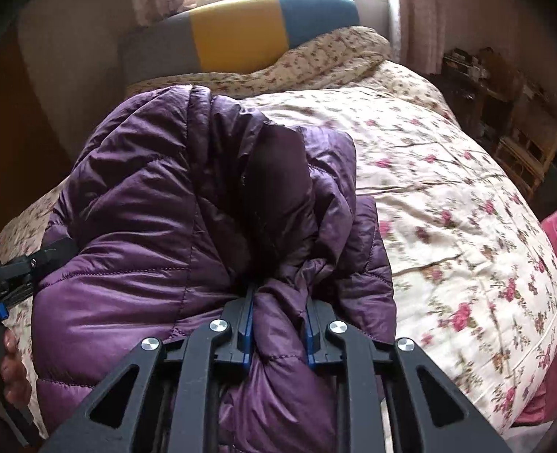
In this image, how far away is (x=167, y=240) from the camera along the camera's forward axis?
0.10 m

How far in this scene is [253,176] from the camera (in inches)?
4.30

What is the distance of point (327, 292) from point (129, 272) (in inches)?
4.17

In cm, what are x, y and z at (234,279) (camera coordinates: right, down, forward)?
(-2.4, 2.9, 11.8)

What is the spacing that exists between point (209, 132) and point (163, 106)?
0.04 metres

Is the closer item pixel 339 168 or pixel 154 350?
pixel 154 350

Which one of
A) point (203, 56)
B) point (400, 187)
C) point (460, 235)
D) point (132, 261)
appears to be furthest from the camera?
point (203, 56)

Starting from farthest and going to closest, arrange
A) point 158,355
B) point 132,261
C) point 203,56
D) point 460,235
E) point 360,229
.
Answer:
point 203,56, point 460,235, point 360,229, point 132,261, point 158,355

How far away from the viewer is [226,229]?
11.8 centimetres

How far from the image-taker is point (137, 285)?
94mm

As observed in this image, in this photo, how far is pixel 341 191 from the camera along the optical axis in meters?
0.12

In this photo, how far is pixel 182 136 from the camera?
0.12 metres

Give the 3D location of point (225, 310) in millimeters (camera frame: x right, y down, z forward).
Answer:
(-24, 37, 93)

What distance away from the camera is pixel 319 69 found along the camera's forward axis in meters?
0.79

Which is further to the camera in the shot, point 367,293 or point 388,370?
point 367,293

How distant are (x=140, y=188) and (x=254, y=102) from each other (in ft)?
1.90

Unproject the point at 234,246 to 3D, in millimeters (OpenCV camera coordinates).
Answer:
(-23, 11, 119)

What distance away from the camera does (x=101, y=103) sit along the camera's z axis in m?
0.71

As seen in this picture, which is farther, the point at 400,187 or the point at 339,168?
the point at 400,187

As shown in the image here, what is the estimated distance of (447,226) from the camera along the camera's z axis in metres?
0.20

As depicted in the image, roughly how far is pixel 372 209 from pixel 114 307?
0.16 metres

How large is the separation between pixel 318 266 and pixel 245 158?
66 mm

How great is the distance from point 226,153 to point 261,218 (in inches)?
1.62
